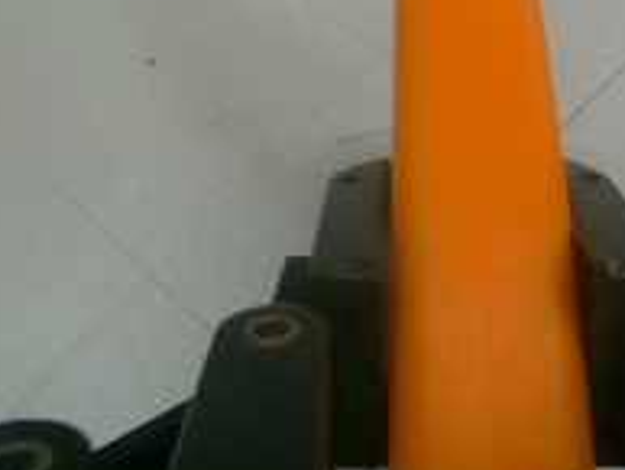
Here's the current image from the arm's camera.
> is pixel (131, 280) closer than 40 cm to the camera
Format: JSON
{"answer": true}
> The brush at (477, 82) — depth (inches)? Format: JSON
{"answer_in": 3.7}
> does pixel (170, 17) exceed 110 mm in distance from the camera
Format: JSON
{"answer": true}
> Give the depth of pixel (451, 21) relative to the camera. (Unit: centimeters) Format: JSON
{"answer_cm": 10.1}
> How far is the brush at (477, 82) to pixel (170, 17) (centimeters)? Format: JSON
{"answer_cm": 15.1}
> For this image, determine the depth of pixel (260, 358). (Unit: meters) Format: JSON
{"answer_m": 0.070}
